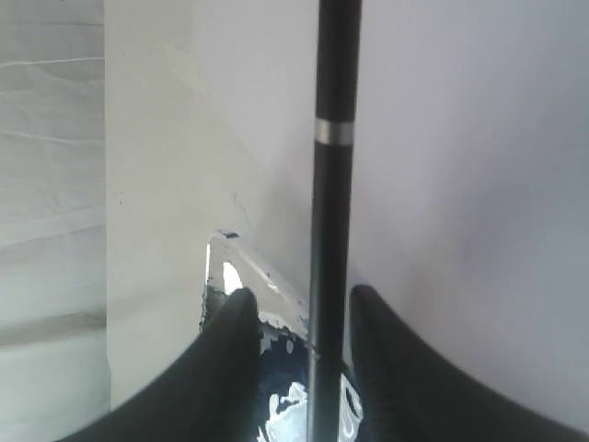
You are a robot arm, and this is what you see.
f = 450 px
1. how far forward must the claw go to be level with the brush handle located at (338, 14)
approximately 0.009 m
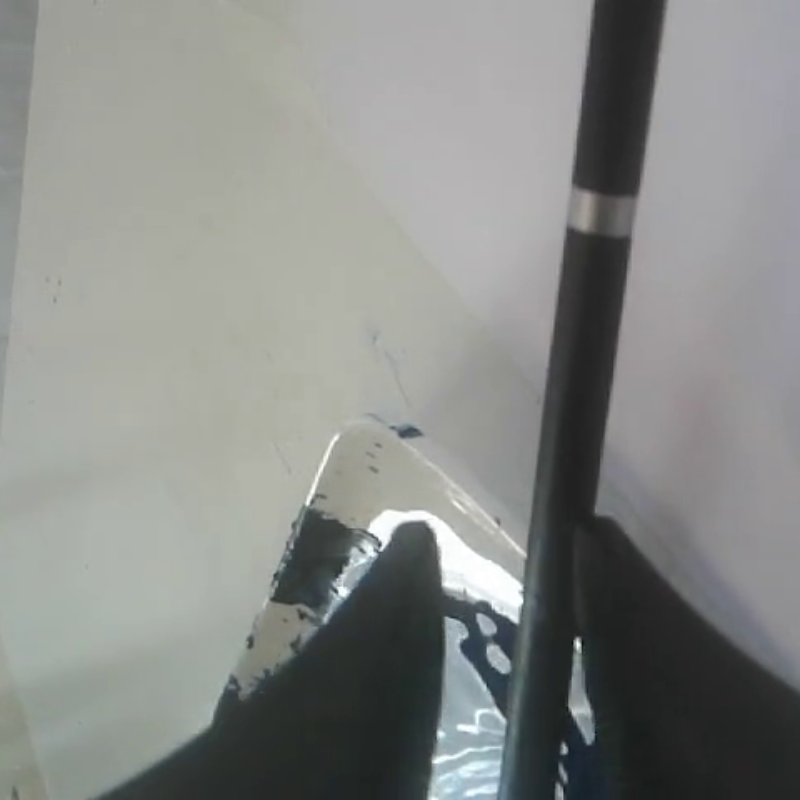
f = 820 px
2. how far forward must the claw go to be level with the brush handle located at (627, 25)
approximately 0.012 m
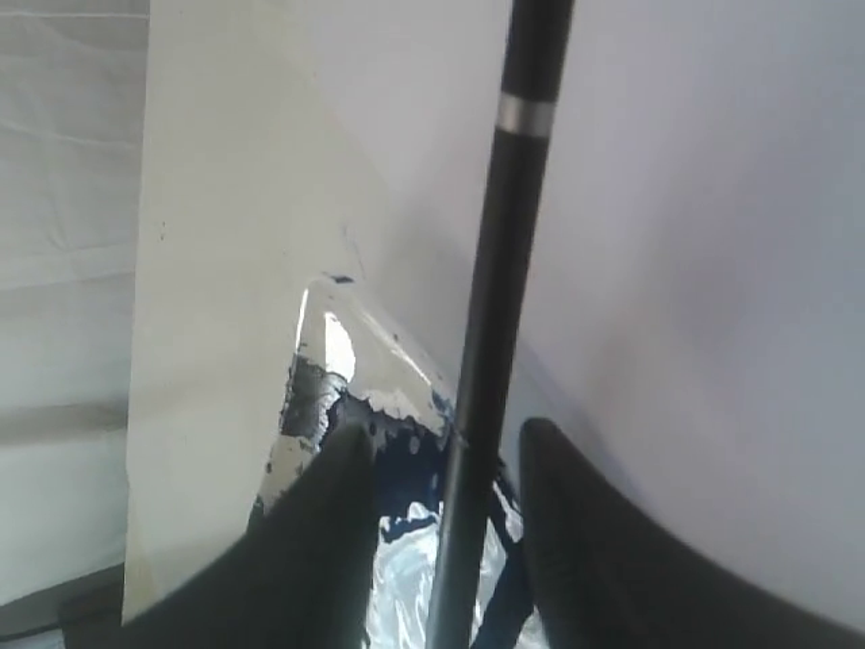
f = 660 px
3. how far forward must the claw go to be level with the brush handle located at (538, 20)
approximately 0.009 m
